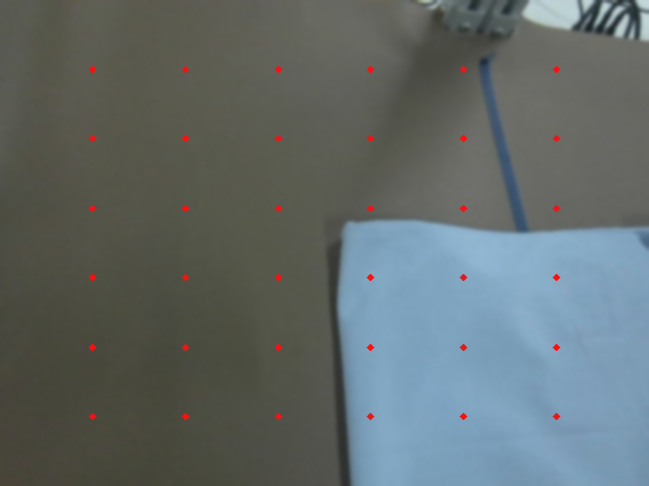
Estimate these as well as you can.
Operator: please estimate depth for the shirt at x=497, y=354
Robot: 12.2 inches
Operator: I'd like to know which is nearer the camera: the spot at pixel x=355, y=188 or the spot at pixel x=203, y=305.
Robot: The spot at pixel x=203, y=305
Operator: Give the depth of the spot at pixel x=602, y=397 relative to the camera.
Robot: 12.2 inches
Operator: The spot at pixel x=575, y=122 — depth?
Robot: 16.3 inches
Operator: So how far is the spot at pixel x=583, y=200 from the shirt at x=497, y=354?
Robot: 6.3 inches
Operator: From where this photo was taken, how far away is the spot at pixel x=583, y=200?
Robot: 14.9 inches
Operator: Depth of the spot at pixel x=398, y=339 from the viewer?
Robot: 11.8 inches
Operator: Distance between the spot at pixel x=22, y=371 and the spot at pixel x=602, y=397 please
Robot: 13.9 inches
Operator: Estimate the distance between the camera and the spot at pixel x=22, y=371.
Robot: 10.0 inches
